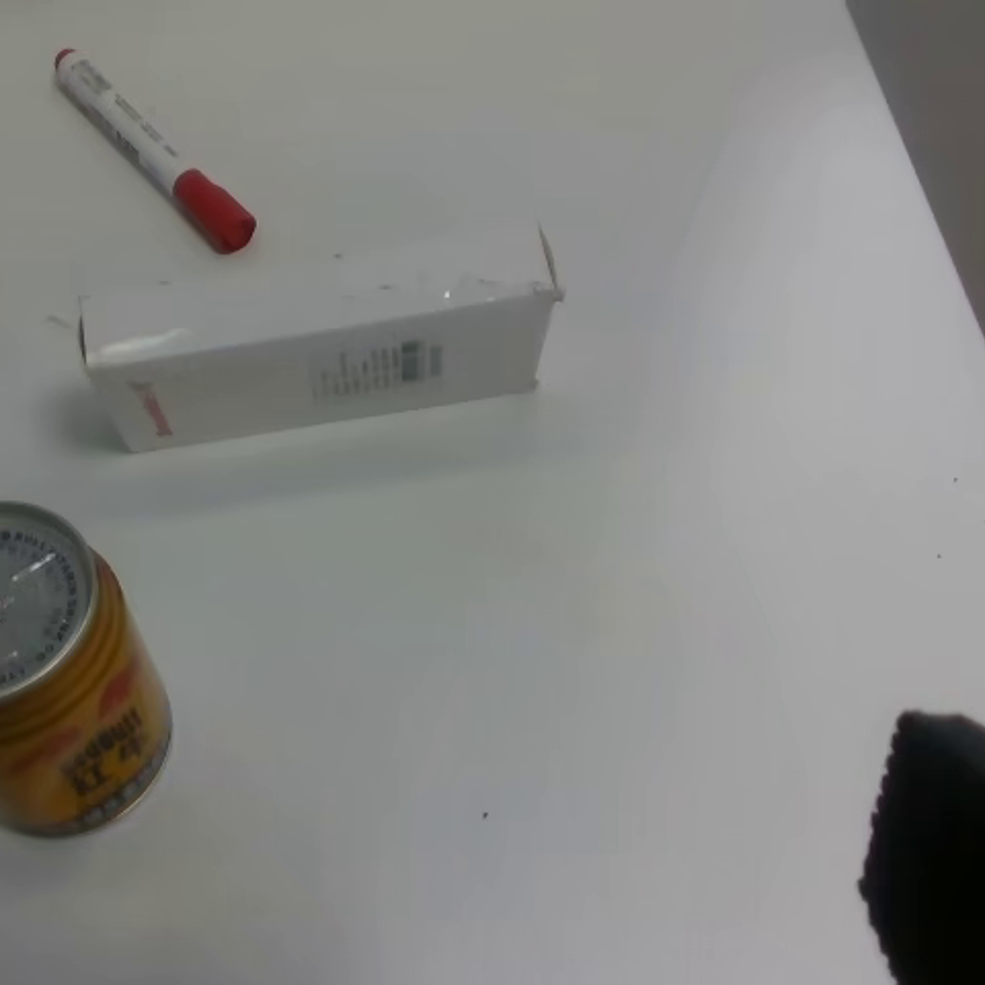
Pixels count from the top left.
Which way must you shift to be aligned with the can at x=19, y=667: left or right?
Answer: Left, I think.
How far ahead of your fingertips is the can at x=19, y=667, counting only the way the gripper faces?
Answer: Around 17.2 centimeters to go.
